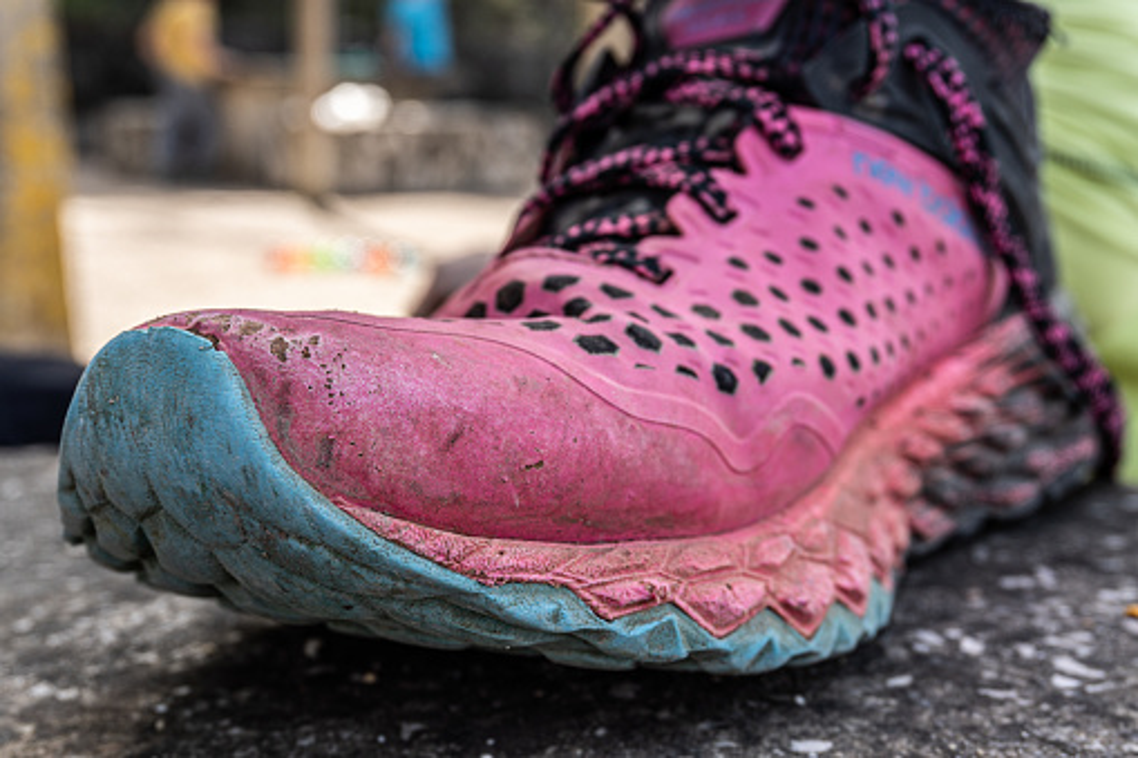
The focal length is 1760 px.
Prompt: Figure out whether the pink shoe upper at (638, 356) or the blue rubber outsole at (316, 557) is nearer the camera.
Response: From the camera's viewpoint, the closer of the blue rubber outsole at (316, 557) and the pink shoe upper at (638, 356) is the blue rubber outsole.

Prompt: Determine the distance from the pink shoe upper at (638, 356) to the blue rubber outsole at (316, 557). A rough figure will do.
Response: Between the pink shoe upper at (638, 356) and the blue rubber outsole at (316, 557), the distance is 7cm.

